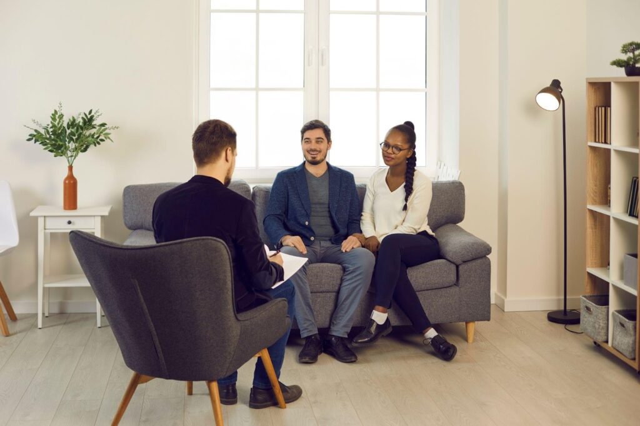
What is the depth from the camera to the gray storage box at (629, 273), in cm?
378.3
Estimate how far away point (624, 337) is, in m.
3.816
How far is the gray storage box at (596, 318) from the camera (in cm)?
408.6
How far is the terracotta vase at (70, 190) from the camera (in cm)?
468.4
